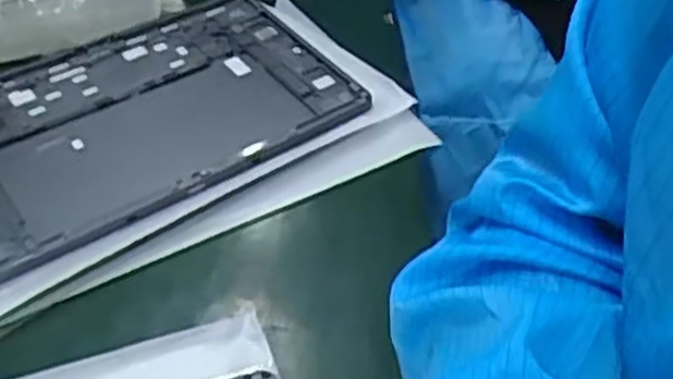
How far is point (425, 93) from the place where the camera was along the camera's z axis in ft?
2.699

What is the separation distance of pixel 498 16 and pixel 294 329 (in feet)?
1.711

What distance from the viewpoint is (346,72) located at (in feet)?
1.843

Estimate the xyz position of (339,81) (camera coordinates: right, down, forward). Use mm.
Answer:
(2, -73, 556)

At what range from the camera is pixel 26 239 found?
0.464 meters

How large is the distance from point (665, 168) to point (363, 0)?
0.668m

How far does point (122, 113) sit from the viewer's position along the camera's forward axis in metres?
0.542

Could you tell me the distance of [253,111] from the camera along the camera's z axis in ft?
1.769

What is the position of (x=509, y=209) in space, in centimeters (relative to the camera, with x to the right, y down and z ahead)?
(6.8, 0.8, 32.5)

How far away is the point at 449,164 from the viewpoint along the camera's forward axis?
0.847 metres

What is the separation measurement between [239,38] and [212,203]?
0.172 meters

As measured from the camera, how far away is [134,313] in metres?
0.434

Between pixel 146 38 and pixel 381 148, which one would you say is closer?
pixel 381 148

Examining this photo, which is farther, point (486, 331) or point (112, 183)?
point (112, 183)

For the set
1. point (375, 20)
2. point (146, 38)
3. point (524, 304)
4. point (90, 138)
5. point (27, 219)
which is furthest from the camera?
point (375, 20)

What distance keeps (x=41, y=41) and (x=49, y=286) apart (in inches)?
9.08

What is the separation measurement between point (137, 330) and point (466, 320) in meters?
0.190

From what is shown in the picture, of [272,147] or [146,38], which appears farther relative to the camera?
[146,38]

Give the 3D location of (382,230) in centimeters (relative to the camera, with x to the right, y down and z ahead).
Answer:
(2.7, 2.3, 48.3)

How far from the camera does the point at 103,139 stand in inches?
20.51

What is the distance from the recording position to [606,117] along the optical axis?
0.291 metres

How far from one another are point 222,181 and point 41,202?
0.328 feet

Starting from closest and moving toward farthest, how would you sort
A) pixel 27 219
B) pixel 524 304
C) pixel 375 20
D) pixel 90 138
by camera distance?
pixel 524 304 < pixel 27 219 < pixel 90 138 < pixel 375 20
